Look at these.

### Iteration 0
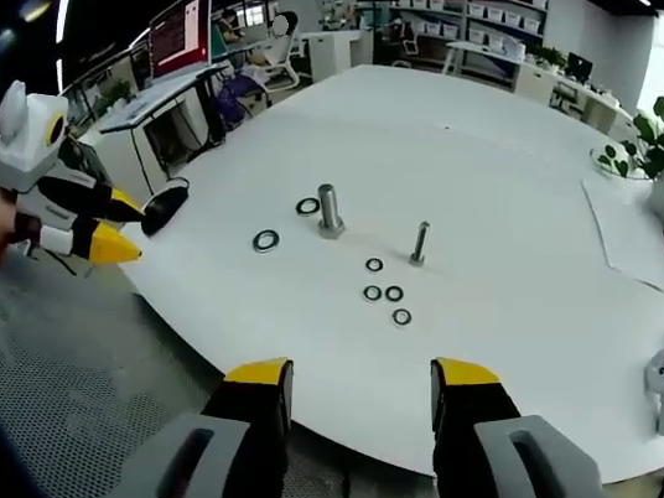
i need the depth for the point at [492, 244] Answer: About 28.9 centimetres from the camera.
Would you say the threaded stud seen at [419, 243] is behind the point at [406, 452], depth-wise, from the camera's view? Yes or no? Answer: Yes.
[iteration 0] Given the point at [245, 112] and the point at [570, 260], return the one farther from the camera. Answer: The point at [245, 112] is further.
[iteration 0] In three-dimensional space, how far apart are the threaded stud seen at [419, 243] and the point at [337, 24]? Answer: It comes to 541.7 centimetres.

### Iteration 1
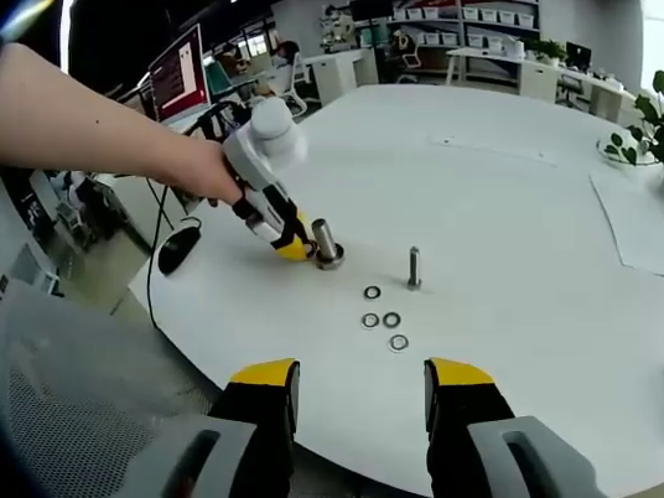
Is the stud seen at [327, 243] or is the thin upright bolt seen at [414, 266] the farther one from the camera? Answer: The stud is the farther one.
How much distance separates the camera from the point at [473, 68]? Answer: That's 363.4 centimetres.
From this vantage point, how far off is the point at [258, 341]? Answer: Its depth is about 28.7 centimetres.
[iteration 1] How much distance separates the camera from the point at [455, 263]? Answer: It's roughly 29.2 centimetres from the lens.
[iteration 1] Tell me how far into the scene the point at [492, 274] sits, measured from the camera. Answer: 26.6 centimetres.

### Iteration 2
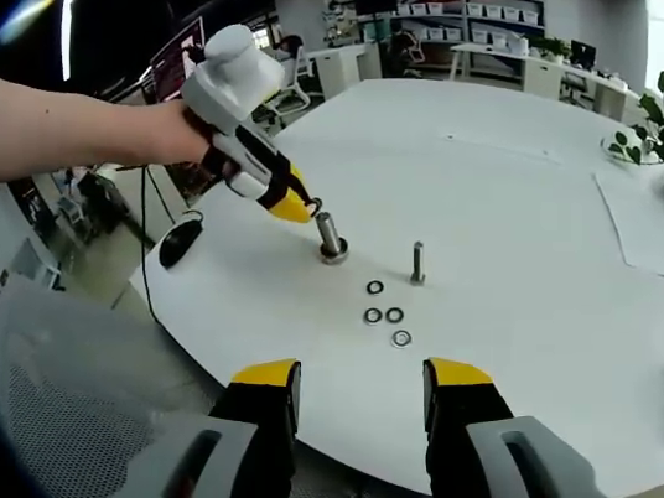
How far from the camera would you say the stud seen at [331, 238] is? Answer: 30.8 centimetres.

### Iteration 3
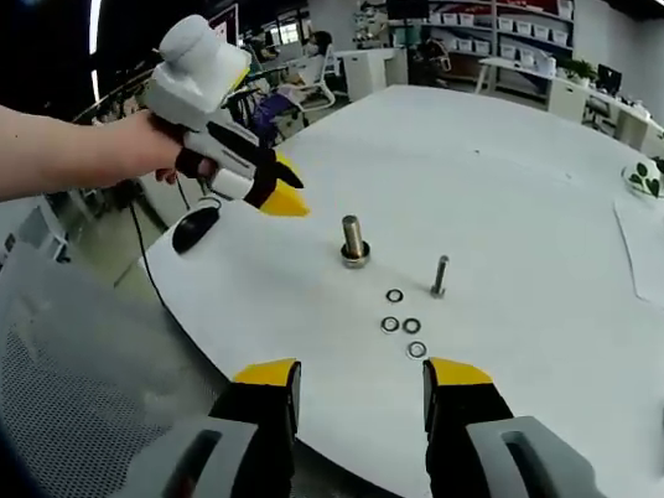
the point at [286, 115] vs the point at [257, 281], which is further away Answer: Farther: the point at [286, 115]
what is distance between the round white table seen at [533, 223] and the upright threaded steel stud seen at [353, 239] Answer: Approximately 28.1 centimetres.
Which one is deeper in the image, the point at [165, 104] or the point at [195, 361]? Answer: The point at [195, 361] is further.
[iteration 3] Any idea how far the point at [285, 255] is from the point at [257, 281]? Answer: Around 5.5 centimetres.
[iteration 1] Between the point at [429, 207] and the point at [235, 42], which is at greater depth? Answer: Looks like the point at [235, 42].
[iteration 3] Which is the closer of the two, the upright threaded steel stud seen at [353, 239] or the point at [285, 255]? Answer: Should be the upright threaded steel stud seen at [353, 239].
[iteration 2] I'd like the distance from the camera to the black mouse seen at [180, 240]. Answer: Somewhere near 43.8 centimetres.
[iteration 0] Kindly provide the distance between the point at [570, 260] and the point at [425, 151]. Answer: ~31.3 centimetres
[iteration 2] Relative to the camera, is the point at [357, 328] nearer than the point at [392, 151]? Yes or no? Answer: Yes.
